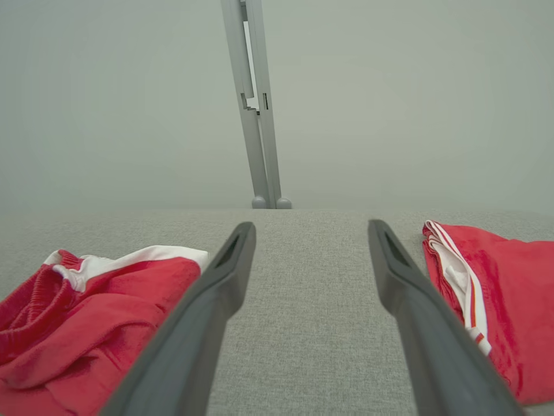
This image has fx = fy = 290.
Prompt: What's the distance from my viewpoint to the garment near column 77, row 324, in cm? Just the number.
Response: 21.2

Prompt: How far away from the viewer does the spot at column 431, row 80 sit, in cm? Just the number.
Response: 54.7

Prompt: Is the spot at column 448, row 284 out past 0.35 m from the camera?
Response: no

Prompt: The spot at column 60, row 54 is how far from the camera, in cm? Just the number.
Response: 69.6

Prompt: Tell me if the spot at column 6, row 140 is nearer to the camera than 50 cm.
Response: no

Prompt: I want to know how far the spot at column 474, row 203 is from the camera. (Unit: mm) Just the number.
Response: 650

